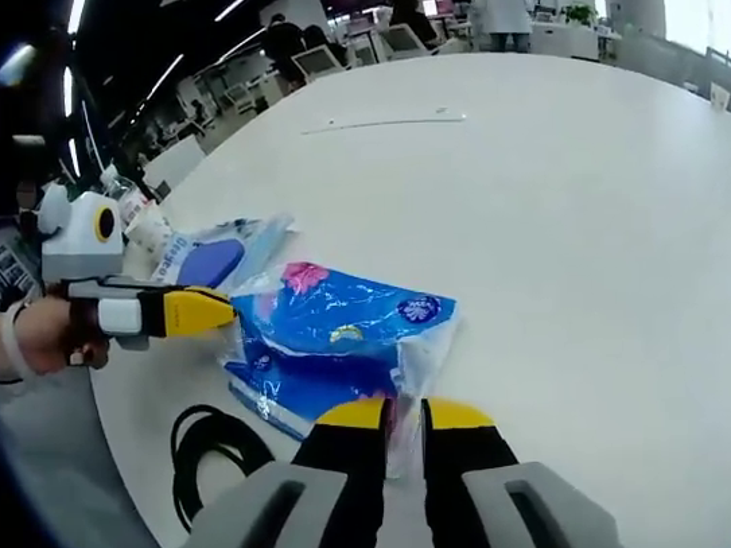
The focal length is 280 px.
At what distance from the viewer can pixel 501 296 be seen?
0.154 metres

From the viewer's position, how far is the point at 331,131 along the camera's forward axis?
42.3cm

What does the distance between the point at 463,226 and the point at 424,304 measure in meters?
0.085

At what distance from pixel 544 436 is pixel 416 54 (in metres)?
2.769

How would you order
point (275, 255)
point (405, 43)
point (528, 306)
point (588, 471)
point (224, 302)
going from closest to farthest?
point (588, 471), point (528, 306), point (224, 302), point (275, 255), point (405, 43)

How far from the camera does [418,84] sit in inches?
19.11

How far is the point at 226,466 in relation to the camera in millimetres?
141

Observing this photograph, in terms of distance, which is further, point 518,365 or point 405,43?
point 405,43

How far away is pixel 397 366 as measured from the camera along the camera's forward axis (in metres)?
0.123

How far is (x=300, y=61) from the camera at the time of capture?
218.8 cm

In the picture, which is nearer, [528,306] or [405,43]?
[528,306]

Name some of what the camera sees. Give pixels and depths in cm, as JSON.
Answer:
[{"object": "white table", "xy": [564, 216], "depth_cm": 17.1}, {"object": "thin strip", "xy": [392, 123], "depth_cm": 36.8}]

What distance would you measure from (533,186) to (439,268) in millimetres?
117

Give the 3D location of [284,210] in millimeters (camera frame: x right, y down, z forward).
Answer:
(-90, -69, 300)

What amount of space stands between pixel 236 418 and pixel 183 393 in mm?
83

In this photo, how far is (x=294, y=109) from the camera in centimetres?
65.9

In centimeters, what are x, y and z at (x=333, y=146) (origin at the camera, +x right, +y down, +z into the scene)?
(-5.0, -18.2, 37.6)

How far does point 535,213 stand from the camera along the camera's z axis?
0.183m
